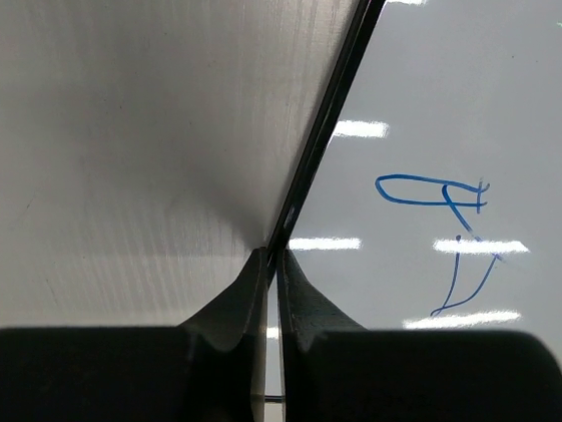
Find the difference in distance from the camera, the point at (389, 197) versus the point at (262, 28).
36 millimeters
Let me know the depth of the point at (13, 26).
98 millimeters
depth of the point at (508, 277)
177 millimeters
